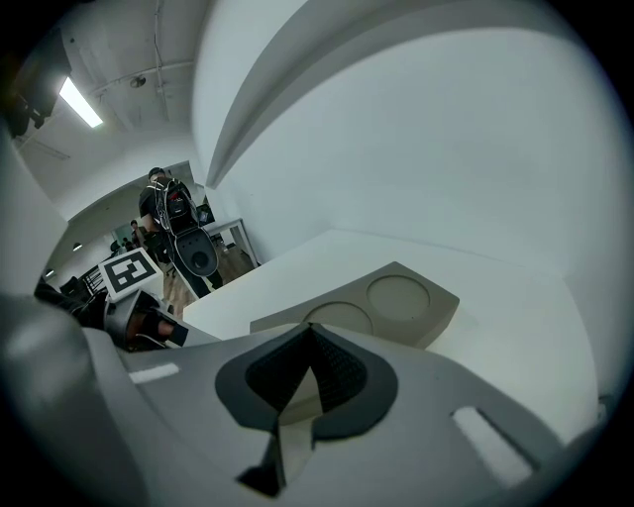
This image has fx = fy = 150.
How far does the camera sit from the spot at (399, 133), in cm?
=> 28.6 cm
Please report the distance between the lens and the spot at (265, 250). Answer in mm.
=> 1503 mm
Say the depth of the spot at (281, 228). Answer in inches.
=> 39.6 in
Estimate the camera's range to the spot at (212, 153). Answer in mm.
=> 1099 mm
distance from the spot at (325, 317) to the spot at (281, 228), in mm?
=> 898 mm
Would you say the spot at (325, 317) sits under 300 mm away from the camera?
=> yes
